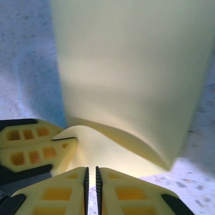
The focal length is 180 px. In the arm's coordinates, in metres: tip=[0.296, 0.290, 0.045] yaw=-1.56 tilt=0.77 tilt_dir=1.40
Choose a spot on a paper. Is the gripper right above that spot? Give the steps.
Paper: at (134, 67)
Where the gripper would land: (130, 148)
Gap right in the picture: about 0.000 m
Gap up in the picture: about 0.052 m
Picture right, in the arm's axes = (cos(yaw), sin(yaw)) = (cos(-1.56), sin(-1.56)) = (0.011, -1.000)
Picture up, in the arm's axes = (-sin(yaw), cos(yaw)) = (1.000, 0.011)
Move = gap right * picture right + gap up * picture up = 0.000 * (0.011, -1.000) + 0.052 * (1.000, 0.011) = (0.052, 0.001) m
Goal = tip + move = (0.296, 0.290) + (0.052, 0.001) = (0.348, 0.291) m
Distance to move = sqrt(0.052^2 + 0.001^2) = 0.052 m
Lined up (within 0.02 m)? 0.052 >= 0.02, so no
